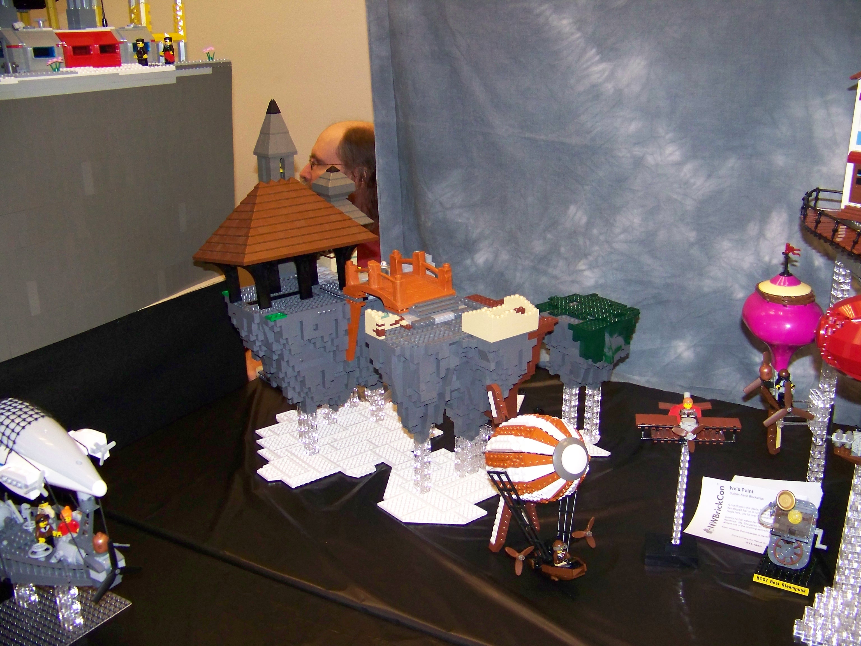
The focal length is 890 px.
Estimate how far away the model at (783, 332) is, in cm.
109.9
